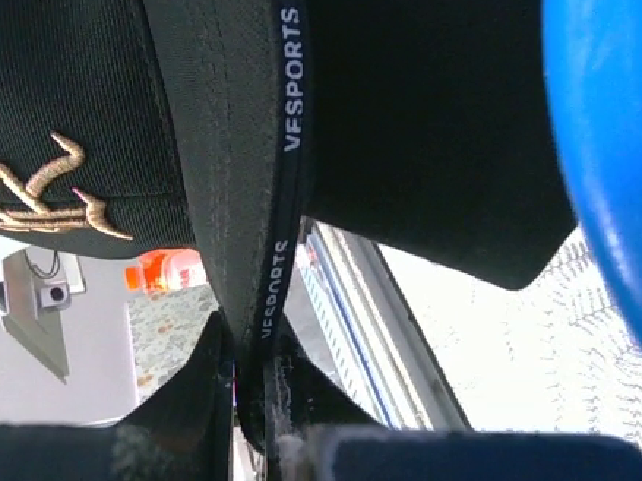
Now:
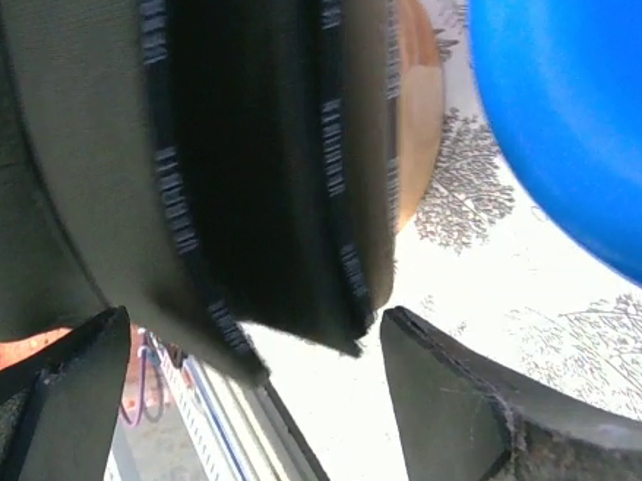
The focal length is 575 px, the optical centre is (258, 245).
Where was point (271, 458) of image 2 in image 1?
[388, 343]
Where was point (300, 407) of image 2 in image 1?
[418, 298]
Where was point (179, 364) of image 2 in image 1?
[302, 238]
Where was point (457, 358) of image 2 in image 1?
on the gripper
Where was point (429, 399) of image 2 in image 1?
on the gripper
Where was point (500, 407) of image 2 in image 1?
on the gripper
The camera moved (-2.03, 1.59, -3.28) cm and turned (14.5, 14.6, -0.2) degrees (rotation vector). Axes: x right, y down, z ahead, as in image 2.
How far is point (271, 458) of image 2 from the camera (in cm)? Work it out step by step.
Match in image 1: (388, 343)
Lens distortion: small
Without the rotation = (388, 343) rotated by (-14.5, -14.6, 0.2) degrees = (242, 499)
Parallax in y = 499 - 458 = 41 px
Pixels from centre = 499 - 245 = 254 px
Depth = (focal length * move down - pixels from centre * move ahead) / parallax = (575 * 1.59 - 254 * (-3.28)) / 41 = (914.25 - (-833.12)) / 41 = 1747.37 / 41 = 42.6 cm
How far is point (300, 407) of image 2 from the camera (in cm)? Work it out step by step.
Match in image 1: (418, 298)
Lens distortion: small
Without the rotation = (418, 298) rotated by (-14.5, -14.6, 0.2) degrees = (271, 448)
Parallax in y = 448 - 407 = 41 px
Pixels from centre = 448 - 245 = 203 px
Depth = (focal length * move down - pixels from centre * move ahead) / parallax = (575 * 1.59 - 203 * (-3.28)) / 41 = (914.25 - (-665.84)) / 41 = 1580.09 / 41 = 38.5 cm
